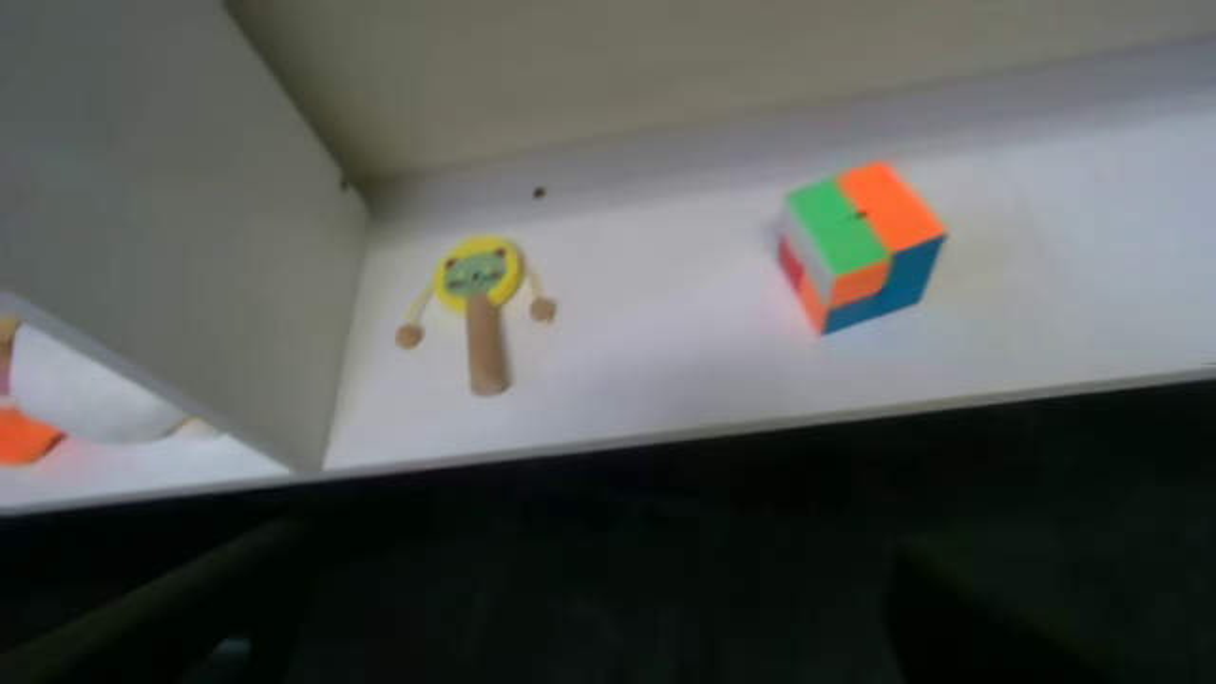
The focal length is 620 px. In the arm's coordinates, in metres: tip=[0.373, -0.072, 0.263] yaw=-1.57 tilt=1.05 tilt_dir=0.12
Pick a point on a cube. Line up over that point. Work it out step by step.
Cube: at (859, 244)
Going straight down, the gripper lands at: (699, 665)
Offset right in the picture ≈ 0.084 m
Offset up in the picture ≈ 0.154 m
Picture right, in the arm's axes = (cos(yaw), sin(yaw)) = (cos(-1.57), sin(-1.57)) = (0.001, -1.000)
Picture up, in the arm's axes = (-sin(yaw), cos(yaw)) = (1.000, 0.001)
Move = offset right × picture right + offset up × picture up = 0.084 × (0.001, -1.000) + 0.154 × (1.000, 0.001) = (0.154, -0.084) m
Goal = tip + move = (0.373, -0.072) + (0.154, -0.084) = (0.527, -0.156) m
Length of the move = √(0.154² + (-0.084)²) = 0.175 m
Lined up to begin with (within 0.02 m)? 0.175 ≥ 0.02, so no
